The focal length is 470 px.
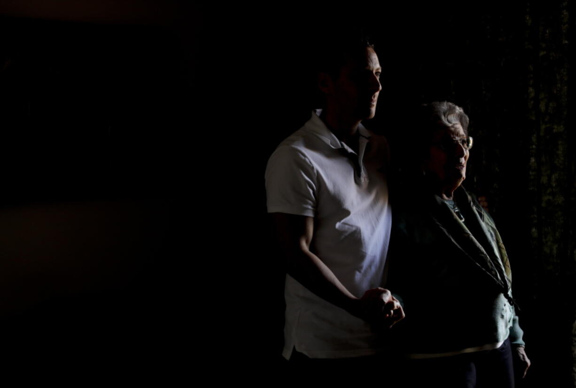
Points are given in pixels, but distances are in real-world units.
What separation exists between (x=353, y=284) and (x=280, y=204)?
0.34m

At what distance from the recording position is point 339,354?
4.78 ft

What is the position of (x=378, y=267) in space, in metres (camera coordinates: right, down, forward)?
(0.29, 0.24, 1.51)

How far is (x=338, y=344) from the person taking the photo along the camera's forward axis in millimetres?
1461

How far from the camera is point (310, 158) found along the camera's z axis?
147 cm

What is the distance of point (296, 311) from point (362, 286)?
24cm

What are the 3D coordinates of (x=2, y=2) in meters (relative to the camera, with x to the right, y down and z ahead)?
(-1.10, -0.74, 1.80)

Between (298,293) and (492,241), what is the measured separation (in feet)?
2.23

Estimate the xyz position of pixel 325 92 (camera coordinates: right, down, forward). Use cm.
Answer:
(13, -35, 162)

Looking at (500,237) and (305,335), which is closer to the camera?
(305,335)

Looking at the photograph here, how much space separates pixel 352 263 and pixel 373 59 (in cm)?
67

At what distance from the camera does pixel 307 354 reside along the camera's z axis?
147 cm

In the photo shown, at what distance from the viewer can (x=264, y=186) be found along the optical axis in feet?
6.82

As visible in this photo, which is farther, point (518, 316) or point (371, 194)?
point (518, 316)

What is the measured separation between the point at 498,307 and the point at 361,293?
0.45m

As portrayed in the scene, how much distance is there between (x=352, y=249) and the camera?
4.85ft

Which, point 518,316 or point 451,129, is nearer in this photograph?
point 451,129

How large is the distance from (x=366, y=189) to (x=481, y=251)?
41 centimetres

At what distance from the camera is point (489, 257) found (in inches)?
61.0

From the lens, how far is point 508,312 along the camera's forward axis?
1.57 meters

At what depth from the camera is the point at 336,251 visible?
58.4 inches
